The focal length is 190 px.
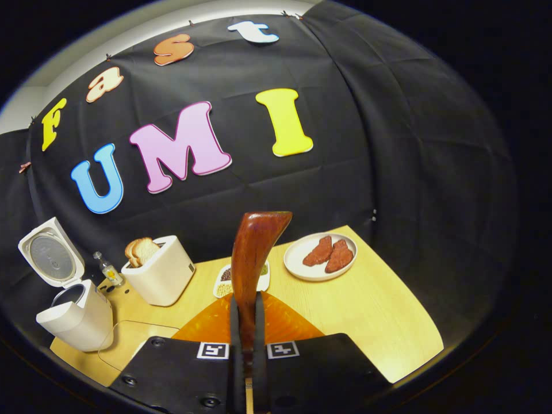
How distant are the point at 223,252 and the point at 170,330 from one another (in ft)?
1.487

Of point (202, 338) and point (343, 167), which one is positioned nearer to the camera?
point (202, 338)

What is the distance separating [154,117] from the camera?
52.0 cm

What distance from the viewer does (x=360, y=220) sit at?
0.822m

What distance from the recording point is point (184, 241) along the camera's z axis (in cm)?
68.2

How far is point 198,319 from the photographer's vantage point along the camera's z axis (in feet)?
0.279

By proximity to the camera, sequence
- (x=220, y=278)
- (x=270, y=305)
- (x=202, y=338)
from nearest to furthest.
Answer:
(x=202, y=338) < (x=270, y=305) < (x=220, y=278)

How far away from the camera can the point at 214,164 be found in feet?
2.060

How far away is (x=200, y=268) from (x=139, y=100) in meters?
0.814

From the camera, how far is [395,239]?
71.8 centimetres

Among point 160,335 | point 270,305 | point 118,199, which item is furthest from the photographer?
point 118,199

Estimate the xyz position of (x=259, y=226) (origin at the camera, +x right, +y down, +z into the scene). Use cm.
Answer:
(-0.9, 1.3, 10.3)

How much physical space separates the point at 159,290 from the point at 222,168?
0.504m

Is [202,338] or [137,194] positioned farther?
[137,194]

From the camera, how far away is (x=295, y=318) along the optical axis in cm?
9.3

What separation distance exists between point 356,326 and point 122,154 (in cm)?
95.7

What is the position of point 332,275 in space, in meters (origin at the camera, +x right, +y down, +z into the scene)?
(0.136, 0.175, 0.384)

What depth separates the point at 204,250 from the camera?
711 millimetres

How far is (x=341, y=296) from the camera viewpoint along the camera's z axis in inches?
12.99

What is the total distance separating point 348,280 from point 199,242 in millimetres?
583

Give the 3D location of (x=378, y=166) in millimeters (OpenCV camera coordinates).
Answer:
(463, -202, 711)

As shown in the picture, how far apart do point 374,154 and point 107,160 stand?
1.162m

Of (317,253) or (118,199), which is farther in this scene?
(118,199)
